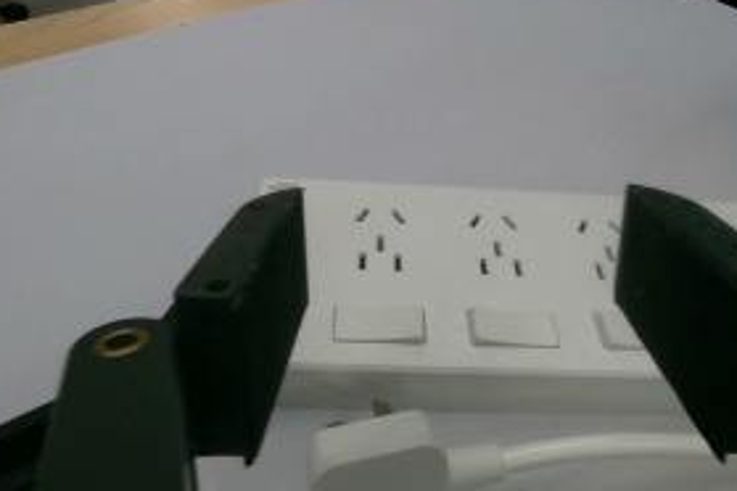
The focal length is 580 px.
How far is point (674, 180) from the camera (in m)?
0.298
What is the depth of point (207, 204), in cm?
25.2
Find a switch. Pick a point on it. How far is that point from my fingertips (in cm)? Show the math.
Where the fingertips would meet: at (450, 233), depth ≈ 11.4 cm
Switch: at (505, 328), depth ≈ 18.8 cm
Forward = object depth − fingertip depth = 18.8 − 11.4 = 7.4 cm
Right of the fingertips ≈ 2.4 cm
Down from the fingertips ≈ 3.6 cm
Total distance = √(forward² + right² + down²) = √(7.4² + 2.4² + 3.6²) = 8.6 cm
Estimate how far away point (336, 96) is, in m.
0.324
